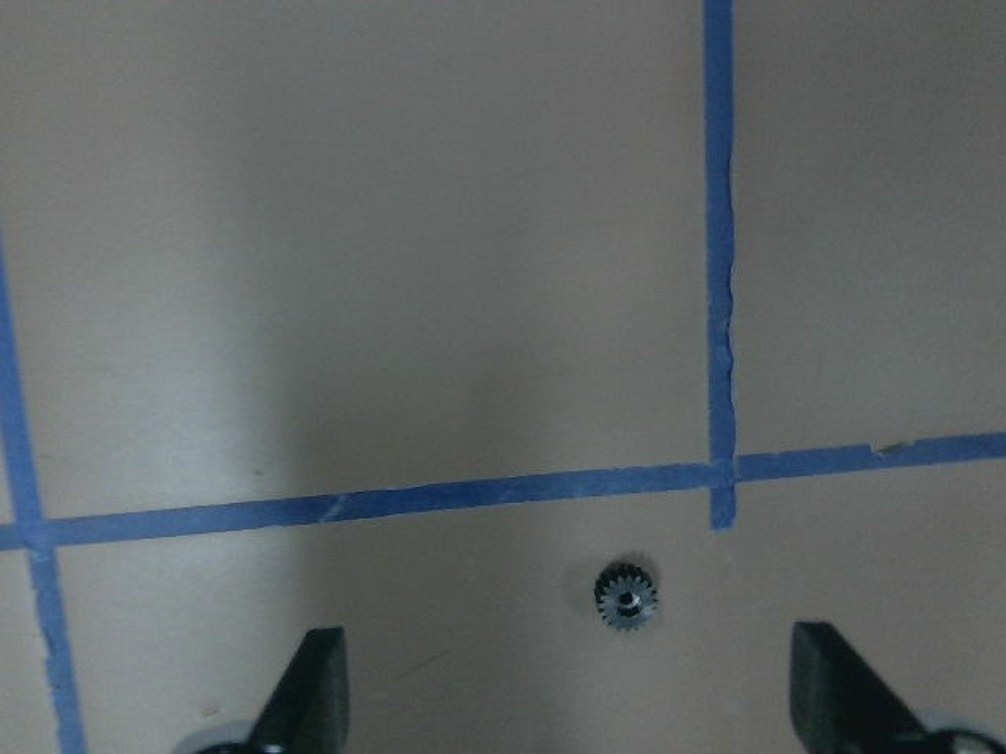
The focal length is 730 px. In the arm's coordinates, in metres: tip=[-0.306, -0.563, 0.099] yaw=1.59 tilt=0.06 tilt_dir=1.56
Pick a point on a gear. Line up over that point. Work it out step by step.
Gear: at (623, 589)
Spot straight below the gripper: (528, 507)
Offset right in the picture ≈ 0.033 m
Offset up in the picture ≈ -0.031 m
Picture right, in the arm's axes = (cos(yaw), sin(yaw)) = (cos(1.59), sin(1.59)) = (-0.019, 1.000)
Picture up, in the arm's axes = (-sin(yaw), cos(yaw)) = (-1.000, -0.019)
Move = offset right * picture right + offset up * picture up = 0.033 * (-0.019, 1.000) + (-0.031) * (-1.000, -0.019) = (0.030, 0.034) m
New position = tip + move = (-0.306, -0.563) + (0.030, 0.034) = (-0.276, -0.529) m
Length of the move = sqrt(0.030^2 + 0.034^2) = 0.045 m
Lined up before moving (within 0.02 m)? 0.045 >= 0.02, so no
